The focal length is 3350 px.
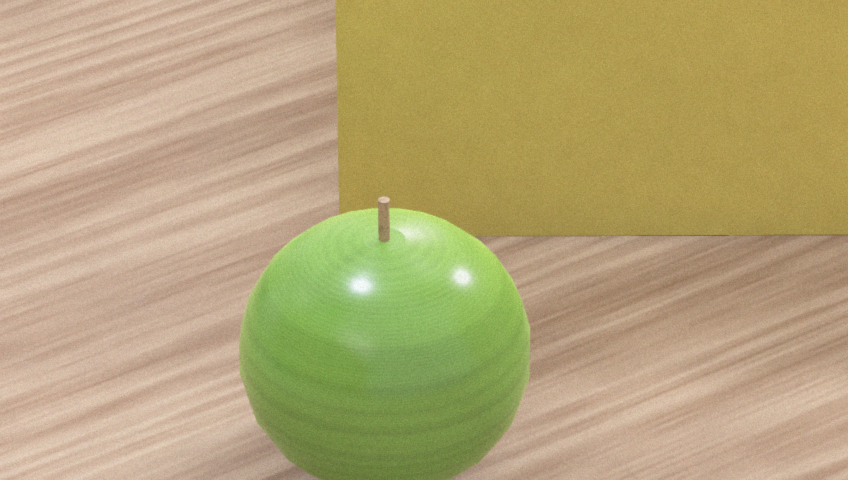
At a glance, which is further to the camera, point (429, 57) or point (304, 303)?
point (429, 57)

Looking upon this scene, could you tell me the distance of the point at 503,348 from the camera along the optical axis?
71.9 centimetres

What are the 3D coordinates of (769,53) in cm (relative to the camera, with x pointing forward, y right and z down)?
(79.8, 8.2, -4.4)

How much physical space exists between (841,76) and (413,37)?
4.05 inches

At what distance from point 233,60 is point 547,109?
0.404 feet

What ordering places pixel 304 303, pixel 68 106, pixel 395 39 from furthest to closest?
pixel 68 106 > pixel 395 39 > pixel 304 303

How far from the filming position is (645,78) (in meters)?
0.802

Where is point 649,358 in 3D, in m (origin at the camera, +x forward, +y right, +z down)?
(0.786, 0.053, 0.028)

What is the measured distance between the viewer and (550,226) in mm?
825

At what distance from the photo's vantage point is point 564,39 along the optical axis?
0.795 meters

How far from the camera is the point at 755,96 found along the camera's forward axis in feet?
2.640

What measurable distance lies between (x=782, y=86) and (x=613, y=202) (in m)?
0.051

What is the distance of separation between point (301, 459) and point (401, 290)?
45mm

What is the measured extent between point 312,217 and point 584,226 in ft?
0.223

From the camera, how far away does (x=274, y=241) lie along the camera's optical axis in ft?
2.710

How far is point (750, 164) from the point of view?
81.5cm

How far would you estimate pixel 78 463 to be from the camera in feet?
2.469

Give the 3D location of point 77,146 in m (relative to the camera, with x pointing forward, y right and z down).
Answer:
(0.862, -0.089, -0.024)

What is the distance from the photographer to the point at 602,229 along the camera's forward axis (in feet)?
2.709

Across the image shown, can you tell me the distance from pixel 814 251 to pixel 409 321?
15.2 cm

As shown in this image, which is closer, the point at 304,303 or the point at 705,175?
the point at 304,303

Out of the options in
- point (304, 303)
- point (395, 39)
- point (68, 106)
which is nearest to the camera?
point (304, 303)
